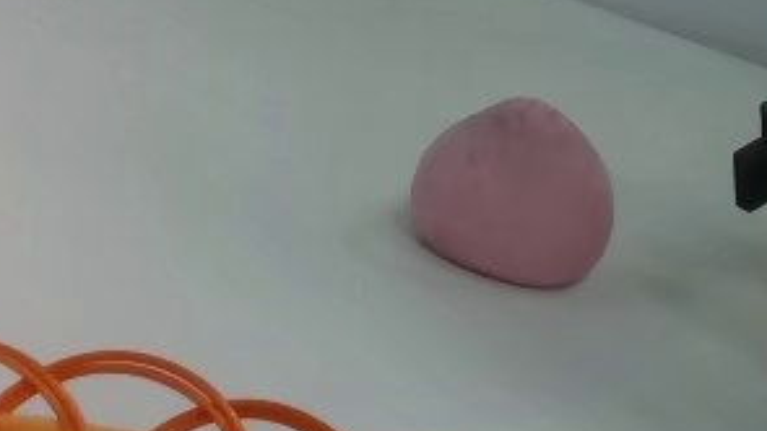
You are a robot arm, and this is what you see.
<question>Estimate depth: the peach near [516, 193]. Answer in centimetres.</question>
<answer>Roughly 48.2 centimetres</answer>
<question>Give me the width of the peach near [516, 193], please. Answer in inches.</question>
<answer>Roughly 2.5 inches</answer>
